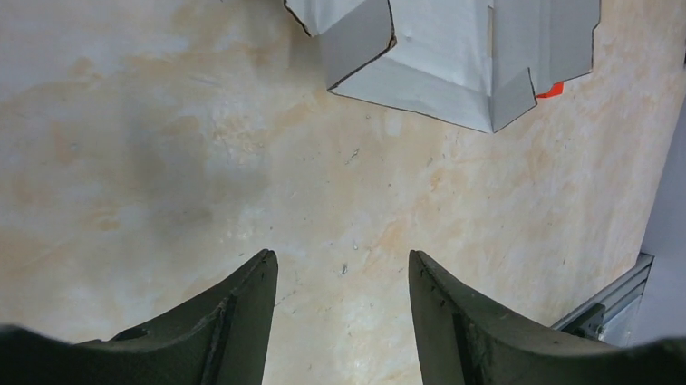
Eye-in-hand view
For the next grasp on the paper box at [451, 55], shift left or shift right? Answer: Right
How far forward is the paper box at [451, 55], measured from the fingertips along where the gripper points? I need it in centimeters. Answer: 11.2 centimeters
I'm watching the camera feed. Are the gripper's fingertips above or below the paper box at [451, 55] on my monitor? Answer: Below
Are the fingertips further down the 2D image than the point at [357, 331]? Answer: No
